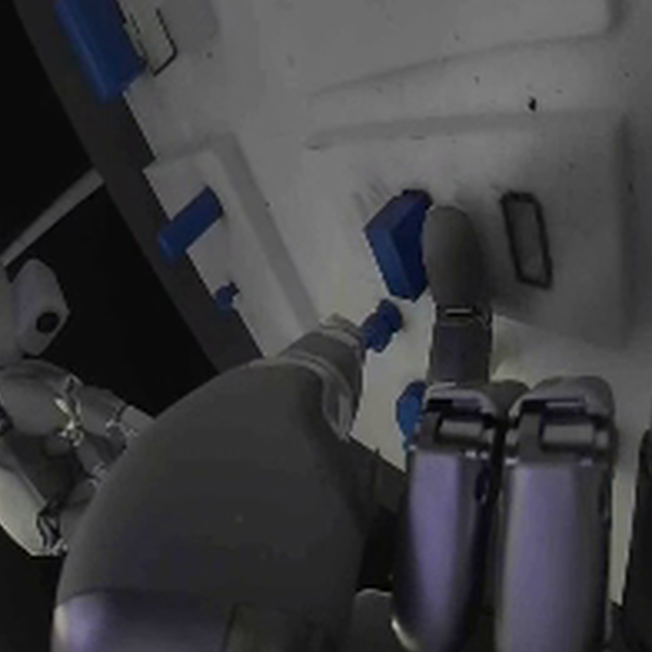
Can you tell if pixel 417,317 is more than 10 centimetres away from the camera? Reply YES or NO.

YES

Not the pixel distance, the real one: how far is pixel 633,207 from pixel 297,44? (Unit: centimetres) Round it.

10 centimetres

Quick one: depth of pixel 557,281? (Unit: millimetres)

110 millimetres

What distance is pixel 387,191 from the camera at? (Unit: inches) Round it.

6 inches

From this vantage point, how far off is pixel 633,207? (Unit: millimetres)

89 millimetres

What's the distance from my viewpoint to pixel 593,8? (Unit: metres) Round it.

0.07 metres

